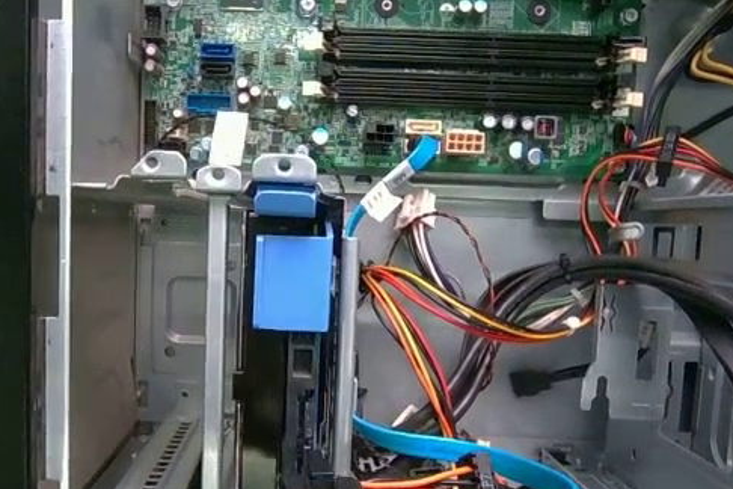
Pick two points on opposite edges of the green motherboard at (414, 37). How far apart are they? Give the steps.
Physical size ≈ 22.4 cm
Endpoints: (147, 30), (608, 43)
Size in pixels = √((608 - 147)² + (43 - 30)²) = 461 px
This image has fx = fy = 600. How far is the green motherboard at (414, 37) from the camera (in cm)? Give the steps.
Depth = focal length × physical size / size in pixels = 600 × 22.4 / 461 = 29.2 cm
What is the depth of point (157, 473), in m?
0.243
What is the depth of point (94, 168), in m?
0.248
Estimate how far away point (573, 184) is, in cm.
30.8
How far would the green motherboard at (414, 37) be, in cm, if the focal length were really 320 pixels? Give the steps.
Depth = focal length × physical size / size in pixels = 320 × 22.4 / 461 = 15.5 cm
